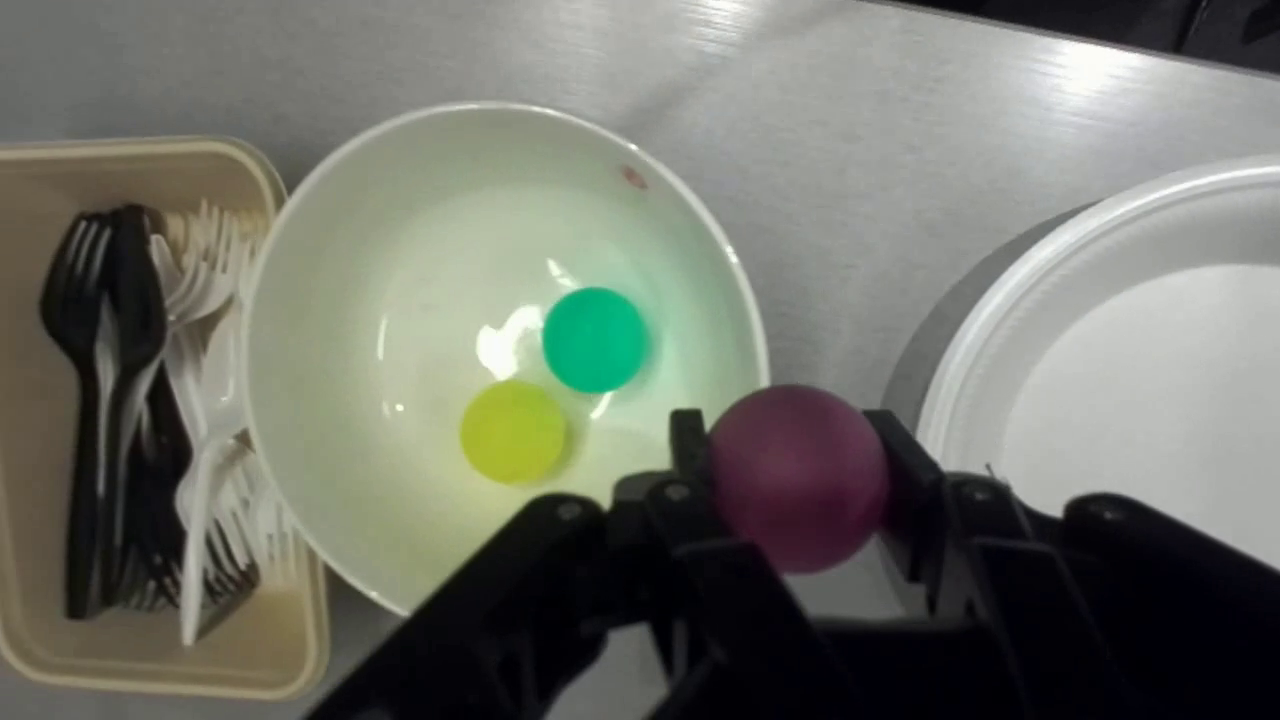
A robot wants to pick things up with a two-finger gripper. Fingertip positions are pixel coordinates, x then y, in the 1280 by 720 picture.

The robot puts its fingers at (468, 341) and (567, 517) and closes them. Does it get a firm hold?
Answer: Yes

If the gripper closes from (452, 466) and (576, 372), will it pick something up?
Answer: No

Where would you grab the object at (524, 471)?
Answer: [[477, 364], [562, 490]]

